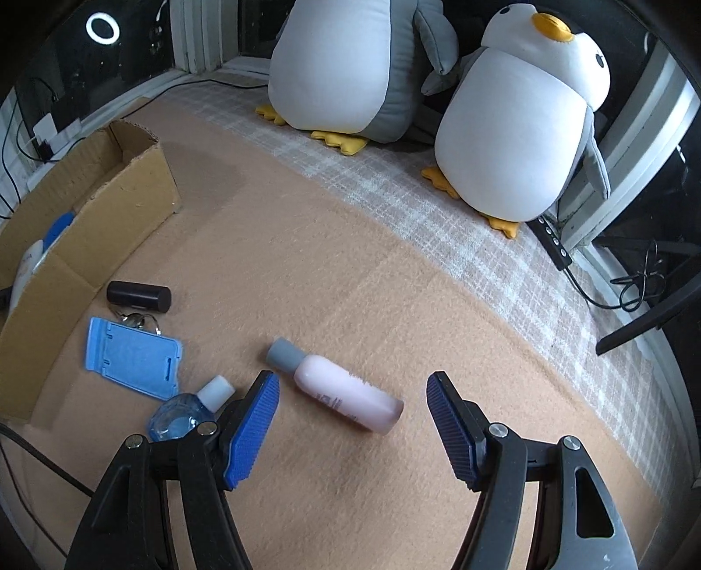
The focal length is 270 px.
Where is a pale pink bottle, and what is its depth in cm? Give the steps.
Location: (320, 376)
Edges: (323, 403), (342, 368)
Apparent size = sqrt((342 - 323)^2 + (403 - 368)^2) = 40 px
Real size: about 1.9 cm
Depth = focal length * real size / apparent size = 270 * 1.9 / 40 = 12.8 cm
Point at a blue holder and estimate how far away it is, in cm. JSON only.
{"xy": [137, 359], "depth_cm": 11.9}
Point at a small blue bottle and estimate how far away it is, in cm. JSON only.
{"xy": [183, 412], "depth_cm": 11.1}
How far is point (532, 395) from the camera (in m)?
0.151
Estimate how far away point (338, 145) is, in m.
0.230
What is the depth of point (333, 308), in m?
0.159
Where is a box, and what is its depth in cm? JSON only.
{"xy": [139, 194], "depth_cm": 13.1}
